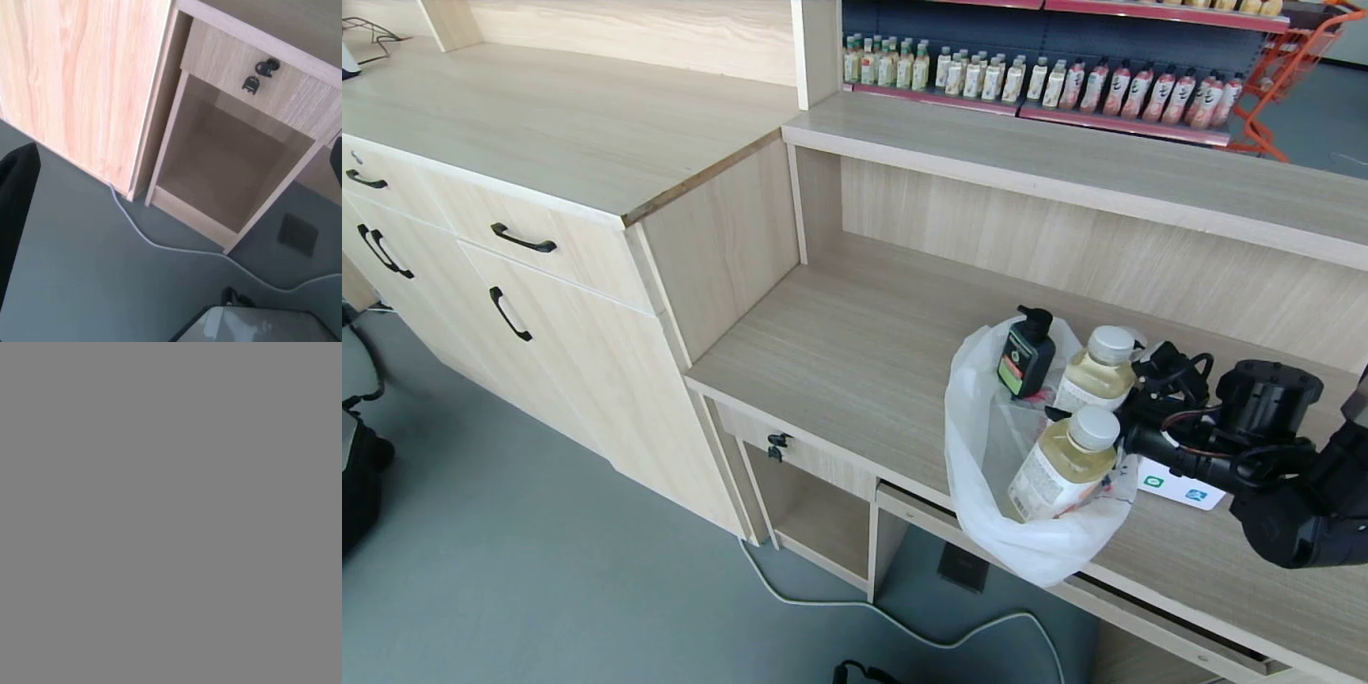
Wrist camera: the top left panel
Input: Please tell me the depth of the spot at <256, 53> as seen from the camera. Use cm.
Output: 57.1
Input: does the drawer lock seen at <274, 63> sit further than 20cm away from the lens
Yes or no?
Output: yes
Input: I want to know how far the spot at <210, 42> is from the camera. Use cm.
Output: 59.8
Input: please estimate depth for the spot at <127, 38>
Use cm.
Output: 65.0
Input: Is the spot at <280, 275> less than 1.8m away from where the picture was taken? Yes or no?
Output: yes
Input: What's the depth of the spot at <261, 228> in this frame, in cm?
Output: 114.0
